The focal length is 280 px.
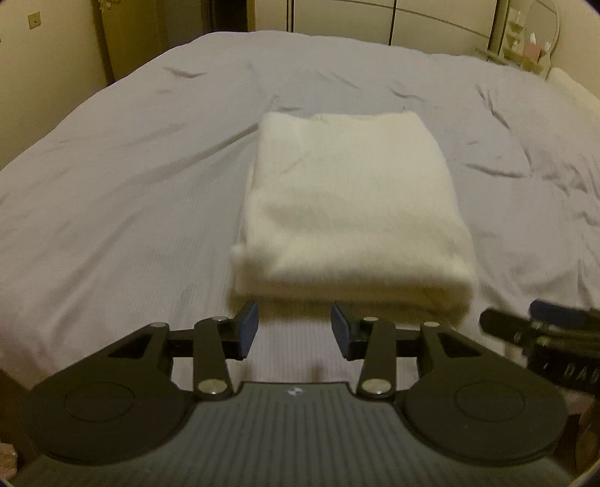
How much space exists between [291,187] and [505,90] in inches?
38.66

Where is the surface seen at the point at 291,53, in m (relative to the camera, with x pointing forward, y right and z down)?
(0.770, -0.027, -0.624)

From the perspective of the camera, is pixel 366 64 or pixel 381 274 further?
pixel 366 64

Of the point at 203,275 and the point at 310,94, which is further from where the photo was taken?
the point at 310,94

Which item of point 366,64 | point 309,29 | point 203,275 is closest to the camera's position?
point 203,275

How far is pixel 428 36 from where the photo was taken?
168.1cm

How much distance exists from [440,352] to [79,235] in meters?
0.371

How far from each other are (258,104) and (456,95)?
616 mm

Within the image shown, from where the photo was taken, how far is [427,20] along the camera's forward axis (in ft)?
5.160

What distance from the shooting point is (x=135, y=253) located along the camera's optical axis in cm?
25.7

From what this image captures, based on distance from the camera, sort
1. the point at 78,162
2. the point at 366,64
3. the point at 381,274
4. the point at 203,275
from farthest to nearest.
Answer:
1. the point at 366,64
2. the point at 78,162
3. the point at 203,275
4. the point at 381,274

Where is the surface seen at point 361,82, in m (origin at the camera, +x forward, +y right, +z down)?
(0.630, 0.160, -0.418)

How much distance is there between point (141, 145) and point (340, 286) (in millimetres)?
390

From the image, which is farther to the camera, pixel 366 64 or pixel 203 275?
pixel 366 64

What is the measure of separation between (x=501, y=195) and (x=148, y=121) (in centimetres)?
65.0

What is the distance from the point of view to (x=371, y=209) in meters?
0.220

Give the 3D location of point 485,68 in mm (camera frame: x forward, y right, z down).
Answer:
(868, 840, -788)

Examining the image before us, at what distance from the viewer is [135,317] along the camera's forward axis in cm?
21.3

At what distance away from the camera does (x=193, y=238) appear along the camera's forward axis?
0.277 meters

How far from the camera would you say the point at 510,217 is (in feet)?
1.024

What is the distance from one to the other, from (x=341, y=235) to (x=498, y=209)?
11.29 inches

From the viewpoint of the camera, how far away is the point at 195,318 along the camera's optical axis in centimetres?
21.9

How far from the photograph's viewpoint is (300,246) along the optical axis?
0.206 metres
